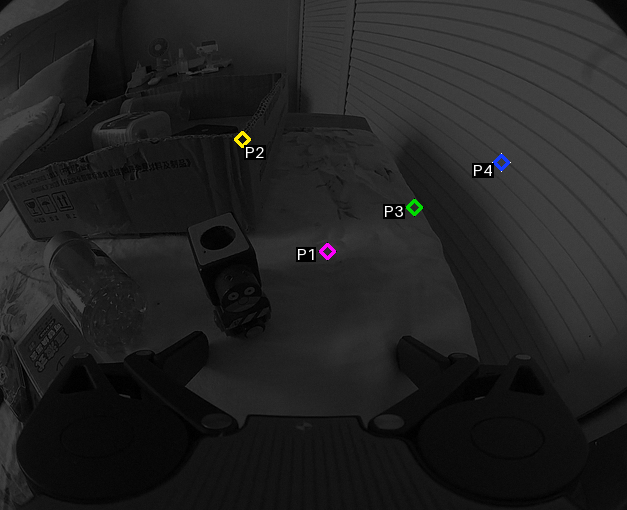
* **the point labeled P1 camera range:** 19.4 cm.
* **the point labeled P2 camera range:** 14.9 cm.
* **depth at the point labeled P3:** 23.7 cm.
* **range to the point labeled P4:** 25.8 cm.
